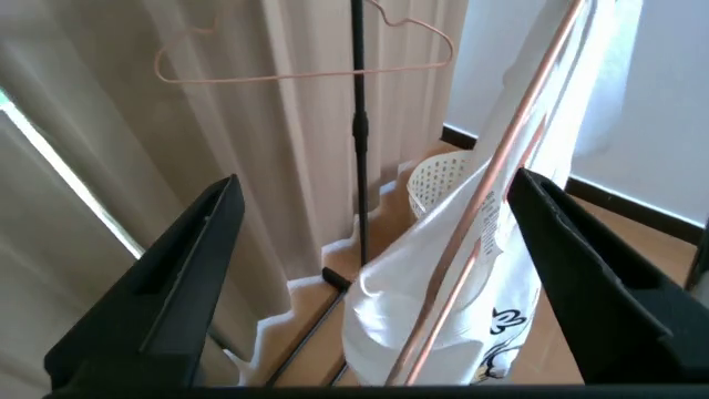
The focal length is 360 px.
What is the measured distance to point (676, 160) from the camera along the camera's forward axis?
4.170ft

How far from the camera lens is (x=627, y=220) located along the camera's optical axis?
4.886 ft

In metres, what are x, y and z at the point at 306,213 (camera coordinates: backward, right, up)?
(-1.040, -0.124, -0.035)

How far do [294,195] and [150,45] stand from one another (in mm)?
517

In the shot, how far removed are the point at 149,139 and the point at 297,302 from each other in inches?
34.07

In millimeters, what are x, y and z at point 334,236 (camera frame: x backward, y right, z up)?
(-1323, -56, -131)

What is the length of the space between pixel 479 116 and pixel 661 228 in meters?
0.86

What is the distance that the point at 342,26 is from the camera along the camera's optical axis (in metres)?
0.78

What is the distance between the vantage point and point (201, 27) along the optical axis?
1.788 feet

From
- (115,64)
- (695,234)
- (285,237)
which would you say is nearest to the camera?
(115,64)

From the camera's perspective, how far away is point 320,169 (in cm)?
101.1

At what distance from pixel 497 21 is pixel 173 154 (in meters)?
1.21

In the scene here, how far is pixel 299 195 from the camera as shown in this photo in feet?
3.19

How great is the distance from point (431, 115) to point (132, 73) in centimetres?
125.3

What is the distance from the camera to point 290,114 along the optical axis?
2.581 ft

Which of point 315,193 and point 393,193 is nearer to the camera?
point 315,193

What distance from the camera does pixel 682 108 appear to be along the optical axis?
3.819 feet

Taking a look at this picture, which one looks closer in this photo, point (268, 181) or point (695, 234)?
point (268, 181)

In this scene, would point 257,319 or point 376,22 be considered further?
point 257,319

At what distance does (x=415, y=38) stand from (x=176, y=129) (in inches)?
26.36

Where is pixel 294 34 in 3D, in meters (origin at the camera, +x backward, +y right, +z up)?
(-0.690, -0.106, 0.322)

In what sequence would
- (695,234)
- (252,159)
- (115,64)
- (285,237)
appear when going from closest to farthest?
(115,64) → (252,159) → (285,237) → (695,234)

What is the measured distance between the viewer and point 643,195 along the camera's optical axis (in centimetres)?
141.8
